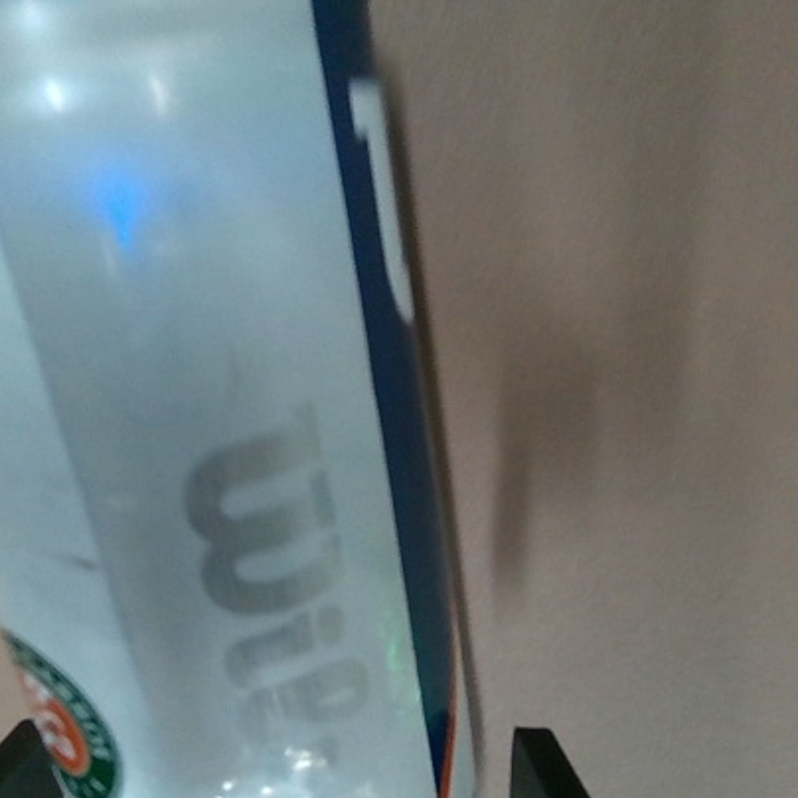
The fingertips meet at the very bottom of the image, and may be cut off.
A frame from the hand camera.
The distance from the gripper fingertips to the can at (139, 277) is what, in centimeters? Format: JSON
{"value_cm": 12}
